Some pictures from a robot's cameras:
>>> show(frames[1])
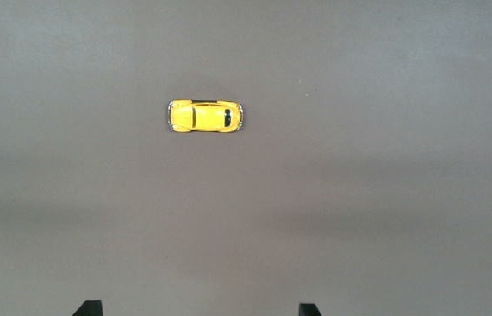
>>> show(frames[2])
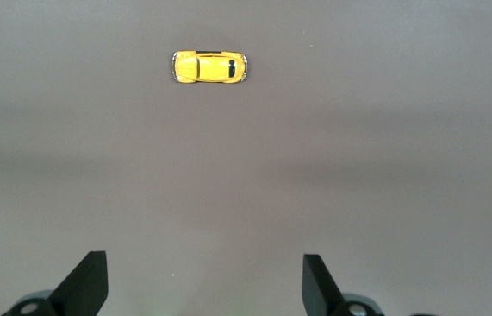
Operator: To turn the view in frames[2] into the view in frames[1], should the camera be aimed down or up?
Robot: Up
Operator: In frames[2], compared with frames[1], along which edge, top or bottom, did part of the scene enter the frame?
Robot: Bottom
